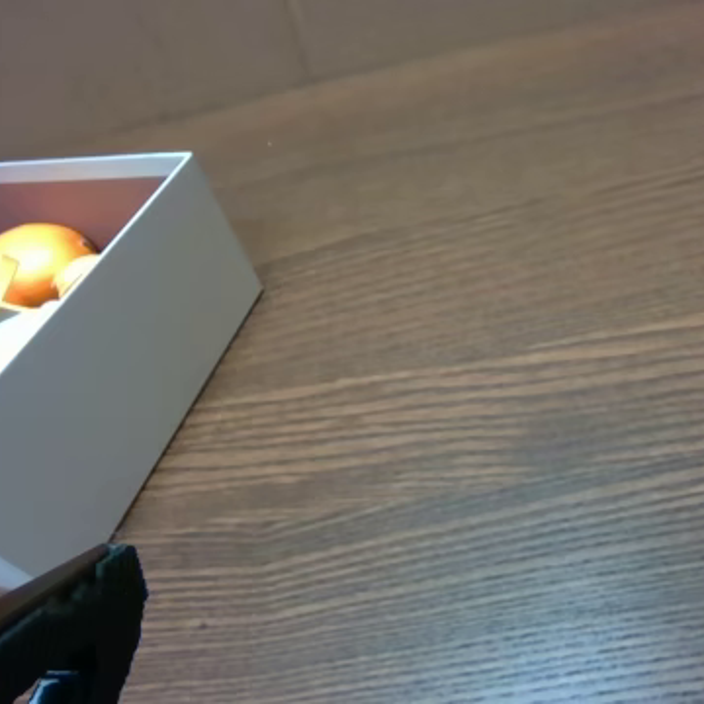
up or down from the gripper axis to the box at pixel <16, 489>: Down
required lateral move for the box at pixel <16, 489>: Left
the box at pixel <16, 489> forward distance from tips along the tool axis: 11.5cm
